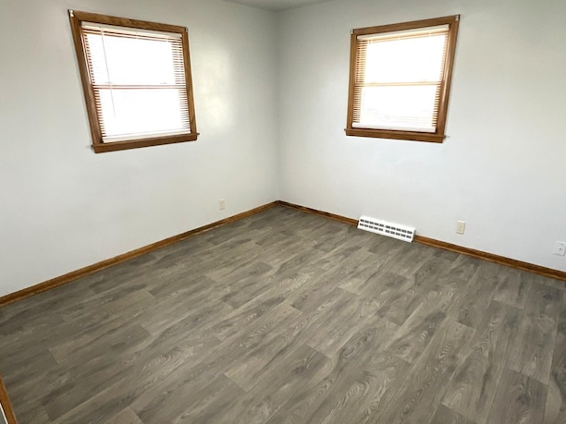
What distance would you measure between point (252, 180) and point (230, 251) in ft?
4.12

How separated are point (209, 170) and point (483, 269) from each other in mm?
2884

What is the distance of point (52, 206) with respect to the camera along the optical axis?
274 cm

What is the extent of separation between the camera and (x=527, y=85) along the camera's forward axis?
8.88 ft

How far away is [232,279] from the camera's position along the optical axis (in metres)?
2.94

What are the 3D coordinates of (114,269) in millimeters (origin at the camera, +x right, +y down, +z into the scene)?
(-1535, 521, 3126)

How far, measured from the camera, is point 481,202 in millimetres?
3151

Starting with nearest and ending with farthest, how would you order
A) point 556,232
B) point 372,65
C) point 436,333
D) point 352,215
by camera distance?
point 436,333
point 556,232
point 372,65
point 352,215

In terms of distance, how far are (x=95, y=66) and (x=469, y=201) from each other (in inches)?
136

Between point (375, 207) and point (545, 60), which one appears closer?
point (545, 60)

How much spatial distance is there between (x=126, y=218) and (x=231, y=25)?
90.6 inches

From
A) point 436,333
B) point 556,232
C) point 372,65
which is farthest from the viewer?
point 372,65

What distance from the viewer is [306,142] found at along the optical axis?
14.1 ft

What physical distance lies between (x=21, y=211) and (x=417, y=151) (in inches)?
136

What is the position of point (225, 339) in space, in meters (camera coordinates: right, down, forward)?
(-0.37, 0.83, 2.23)

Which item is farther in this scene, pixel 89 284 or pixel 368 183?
pixel 368 183

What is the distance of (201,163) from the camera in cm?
375

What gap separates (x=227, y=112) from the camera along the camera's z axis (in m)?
3.89

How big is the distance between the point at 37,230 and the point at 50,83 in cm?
113

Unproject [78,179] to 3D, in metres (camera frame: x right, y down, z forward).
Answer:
(-1.70, -0.27, 2.84)

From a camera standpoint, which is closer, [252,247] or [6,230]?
[6,230]

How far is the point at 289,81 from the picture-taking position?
4.23 meters

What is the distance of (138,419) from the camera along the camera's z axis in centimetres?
169
